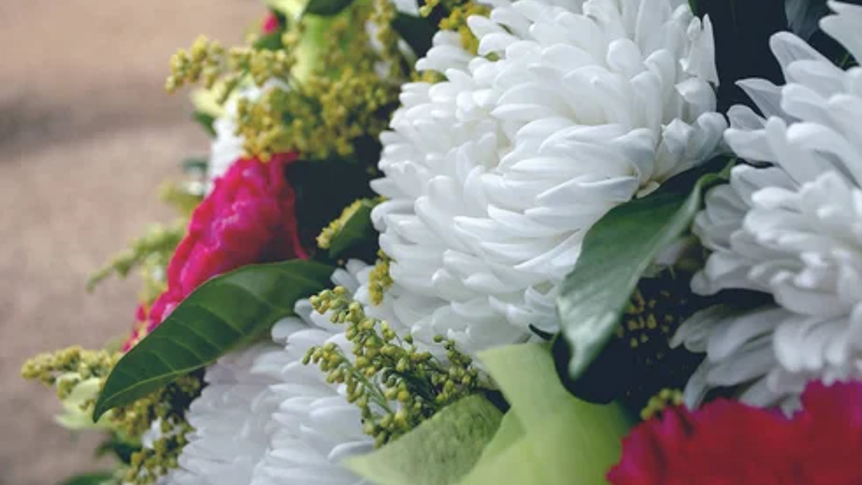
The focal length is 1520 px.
1. In this image, which is closer: the yellow goldenrod sprig at [388, 369] or the yellow flower cluster at [308, 92]?
Looking at the yellow goldenrod sprig at [388, 369] and the yellow flower cluster at [308, 92], the camera sits closer to the yellow goldenrod sprig.
2. Find the depth of the white daisy-like flower at [539, 143].
The camera is separated from the white daisy-like flower at [539, 143] by 0.369m.
3. how far away is the white daisy-like flower at [539, 143] from the green leaf at [211, 325]
Measured point to point, the green leaf at [211, 325] and the white daisy-like flower at [539, 143] are 0.127m apart.
